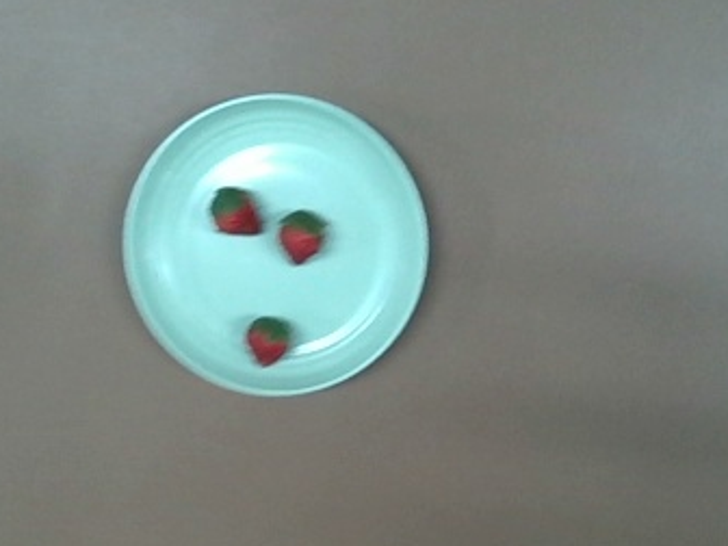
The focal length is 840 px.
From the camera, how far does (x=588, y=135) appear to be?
1.878 feet

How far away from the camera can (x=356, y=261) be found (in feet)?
1.888

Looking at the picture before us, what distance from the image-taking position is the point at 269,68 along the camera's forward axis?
22.22 inches

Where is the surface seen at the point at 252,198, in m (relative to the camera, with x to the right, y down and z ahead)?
(-0.074, -0.048, 0.557)

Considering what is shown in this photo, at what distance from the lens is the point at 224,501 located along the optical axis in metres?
0.606

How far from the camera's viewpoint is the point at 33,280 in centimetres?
58.2

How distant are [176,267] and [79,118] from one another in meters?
0.119

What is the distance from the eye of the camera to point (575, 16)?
562 millimetres

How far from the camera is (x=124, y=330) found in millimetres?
588

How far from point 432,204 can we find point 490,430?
166 mm

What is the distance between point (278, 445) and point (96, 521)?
0.493ft

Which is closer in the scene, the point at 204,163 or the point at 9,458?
the point at 204,163

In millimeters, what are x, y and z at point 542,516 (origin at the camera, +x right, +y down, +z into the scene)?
(131, 180, 609)

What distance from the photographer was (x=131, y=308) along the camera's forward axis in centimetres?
58.6

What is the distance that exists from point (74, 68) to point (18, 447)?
0.273m

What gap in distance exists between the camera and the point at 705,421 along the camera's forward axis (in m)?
0.600

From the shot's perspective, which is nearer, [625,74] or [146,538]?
[625,74]

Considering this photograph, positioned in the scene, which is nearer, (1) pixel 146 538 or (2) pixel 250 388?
(2) pixel 250 388

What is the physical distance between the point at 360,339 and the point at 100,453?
0.210 meters

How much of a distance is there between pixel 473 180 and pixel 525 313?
0.099 meters

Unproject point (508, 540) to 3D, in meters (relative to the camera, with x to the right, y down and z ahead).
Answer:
(0.107, 0.198, 0.612)
